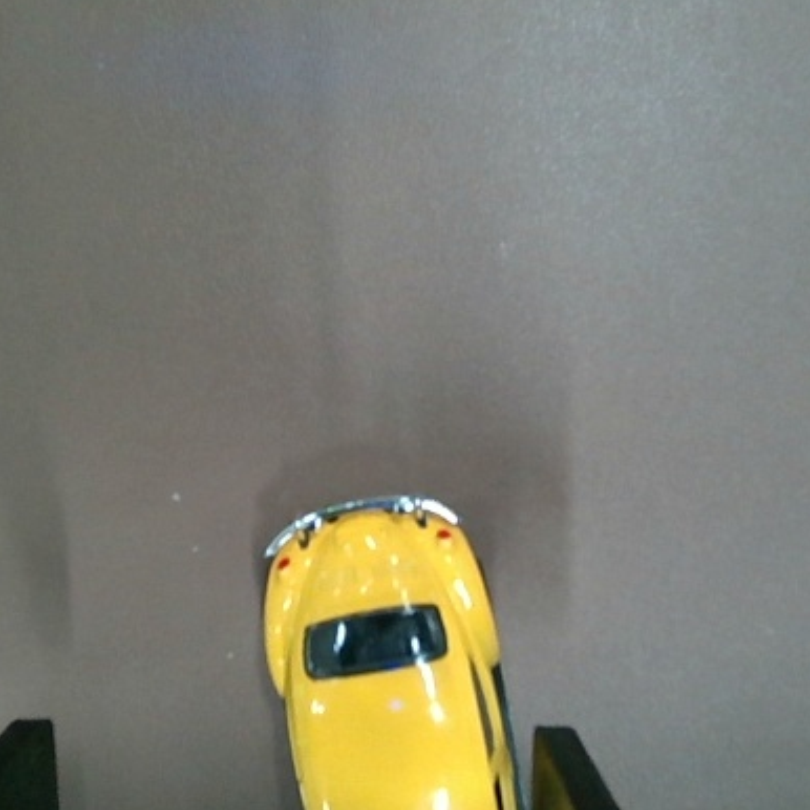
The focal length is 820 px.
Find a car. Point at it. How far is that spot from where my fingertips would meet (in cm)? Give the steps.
Where the fingertips would meet: at (302, 743), depth ≈ 16.4 cm
Car: at (380, 634), depth ≈ 15.0 cm
Ahead = object depth − fingertip depth = 15.0 − 16.4 = -1.4 cm
Right of the fingertips ≈ 1.5 cm
Down from the fingertips ≈ -2.5 cm
Distance = √(ahead² + right² + down²) = √((-1.4)² + 1.5² + (-2.5)²) = 3.2 cm
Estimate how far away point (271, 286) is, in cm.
17.4
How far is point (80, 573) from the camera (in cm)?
18.1
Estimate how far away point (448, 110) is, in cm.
16.9
